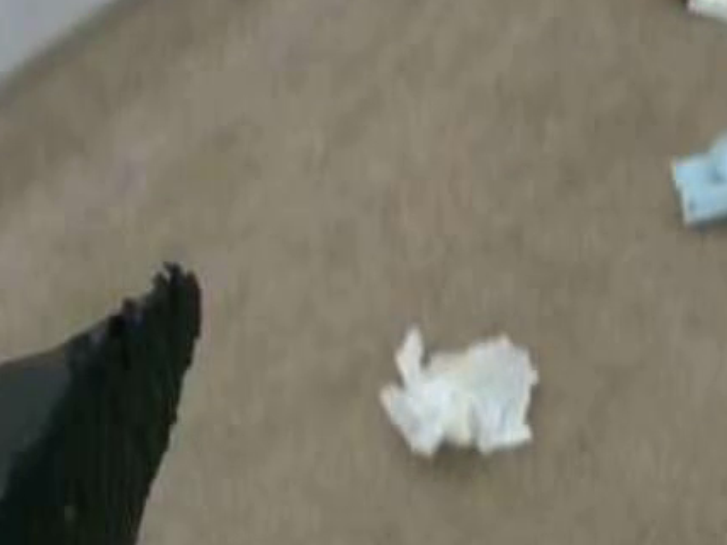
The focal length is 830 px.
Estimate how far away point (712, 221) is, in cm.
68.6
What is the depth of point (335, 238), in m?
0.71
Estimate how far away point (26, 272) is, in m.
0.71
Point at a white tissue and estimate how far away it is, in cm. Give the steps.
Pixel: (464, 398)
Endpoints: (385, 388), (528, 401)
Size in the image = sqrt((528 - 385)**2 + (401 - 388)**2) = 144 px
Real size ~ 10.2 cm
Depth = focal length * real size / size in the image = 830 * 10.2 / 144 = 58.8 cm
